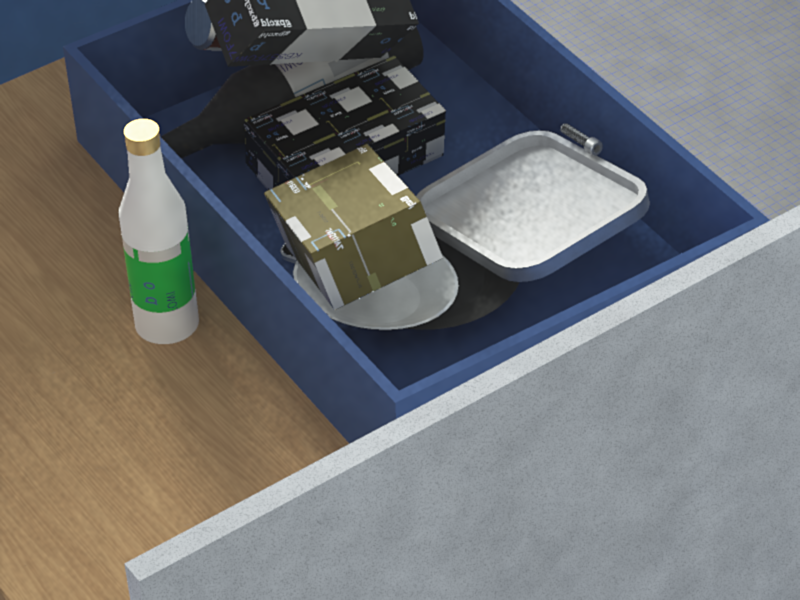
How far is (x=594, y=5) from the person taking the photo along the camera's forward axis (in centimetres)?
399.6

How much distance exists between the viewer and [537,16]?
398.0cm

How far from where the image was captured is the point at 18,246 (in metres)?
2.466

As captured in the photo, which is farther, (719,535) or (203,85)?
(203,85)

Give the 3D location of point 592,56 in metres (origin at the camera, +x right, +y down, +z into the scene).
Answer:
(0.295, -0.373, 3.901)

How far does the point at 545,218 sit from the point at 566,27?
1.627 metres

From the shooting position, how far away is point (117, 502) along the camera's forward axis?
2.216 metres

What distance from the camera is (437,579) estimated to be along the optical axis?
6.446 feet

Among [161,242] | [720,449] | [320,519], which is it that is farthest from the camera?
[161,242]

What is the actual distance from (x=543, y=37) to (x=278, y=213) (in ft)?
1.155

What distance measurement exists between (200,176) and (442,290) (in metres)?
0.323

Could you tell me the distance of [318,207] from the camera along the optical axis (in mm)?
2283

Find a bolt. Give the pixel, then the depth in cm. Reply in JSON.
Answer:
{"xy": [583, 139], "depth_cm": 241.8}

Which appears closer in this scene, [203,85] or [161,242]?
[161,242]

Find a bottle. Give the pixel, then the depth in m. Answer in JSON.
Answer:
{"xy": [156, 243], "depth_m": 2.275}

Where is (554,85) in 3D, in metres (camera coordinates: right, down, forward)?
(0.152, -0.211, 2.501)

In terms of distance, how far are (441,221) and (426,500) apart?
538 millimetres

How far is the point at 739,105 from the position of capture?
12.472 ft

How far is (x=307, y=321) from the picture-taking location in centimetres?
222.5
